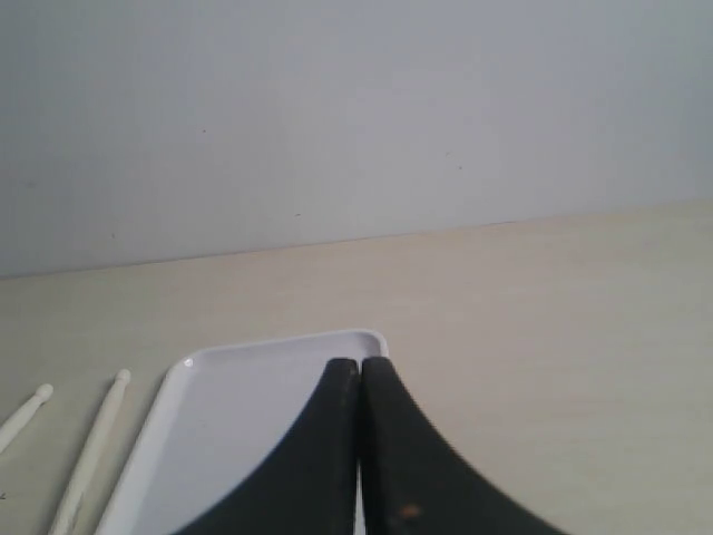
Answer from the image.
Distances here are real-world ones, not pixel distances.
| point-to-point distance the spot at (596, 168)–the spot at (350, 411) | 25.1 inches |
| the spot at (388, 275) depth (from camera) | 23.8 inches |
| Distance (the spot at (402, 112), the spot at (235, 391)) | 14.0 inches |
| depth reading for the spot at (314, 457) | 3.1 inches |
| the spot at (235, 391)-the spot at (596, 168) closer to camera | the spot at (235, 391) |
